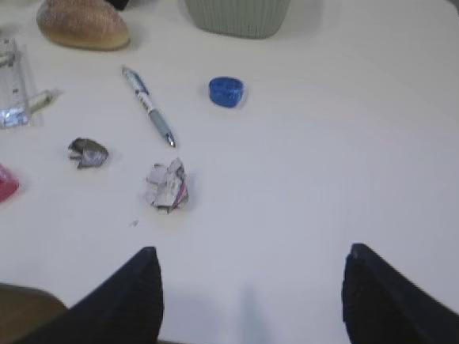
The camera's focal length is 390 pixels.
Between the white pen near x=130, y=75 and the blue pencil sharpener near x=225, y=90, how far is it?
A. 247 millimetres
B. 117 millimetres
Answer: B. 117 millimetres
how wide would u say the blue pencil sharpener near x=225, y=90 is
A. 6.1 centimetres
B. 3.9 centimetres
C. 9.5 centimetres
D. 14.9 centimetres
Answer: B. 3.9 centimetres
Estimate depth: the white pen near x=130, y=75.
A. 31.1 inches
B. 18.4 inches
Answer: B. 18.4 inches
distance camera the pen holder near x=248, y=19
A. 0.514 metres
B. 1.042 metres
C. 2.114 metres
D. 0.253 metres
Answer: A. 0.514 metres
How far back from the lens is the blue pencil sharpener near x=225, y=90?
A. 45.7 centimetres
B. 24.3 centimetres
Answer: A. 45.7 centimetres
